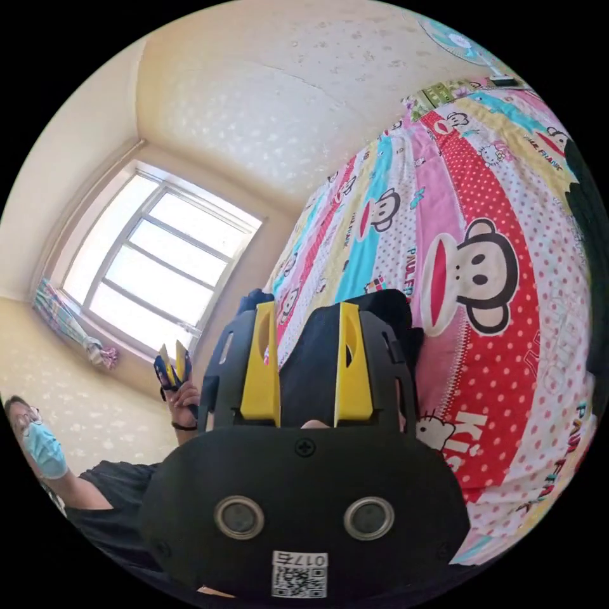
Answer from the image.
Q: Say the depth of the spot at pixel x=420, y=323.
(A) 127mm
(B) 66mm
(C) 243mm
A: C
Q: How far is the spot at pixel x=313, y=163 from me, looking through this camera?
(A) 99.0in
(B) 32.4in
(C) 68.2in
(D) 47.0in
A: D
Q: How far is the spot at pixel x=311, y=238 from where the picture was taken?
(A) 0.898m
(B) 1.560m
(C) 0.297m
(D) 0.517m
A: A
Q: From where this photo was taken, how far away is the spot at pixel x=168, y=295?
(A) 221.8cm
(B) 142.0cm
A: B
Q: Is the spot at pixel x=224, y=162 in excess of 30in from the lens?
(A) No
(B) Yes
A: B
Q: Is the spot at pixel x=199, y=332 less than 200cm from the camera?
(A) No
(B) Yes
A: B
